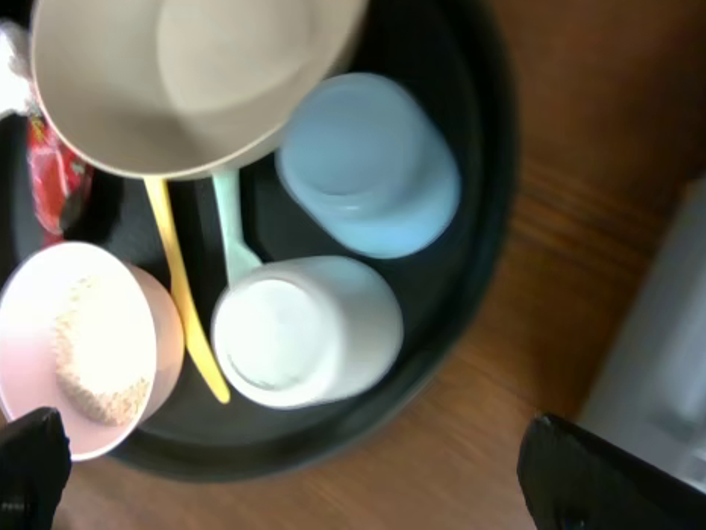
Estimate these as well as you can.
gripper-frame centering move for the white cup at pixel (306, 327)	0.4 cm right and 3.2 cm down
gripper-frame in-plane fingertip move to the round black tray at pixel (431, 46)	7.2 cm right and 6.5 cm up
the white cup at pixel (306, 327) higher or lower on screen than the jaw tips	higher
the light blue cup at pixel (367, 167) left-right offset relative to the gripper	2.7 cm right
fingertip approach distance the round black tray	21.6 cm
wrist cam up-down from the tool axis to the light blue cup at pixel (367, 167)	2.5 cm up
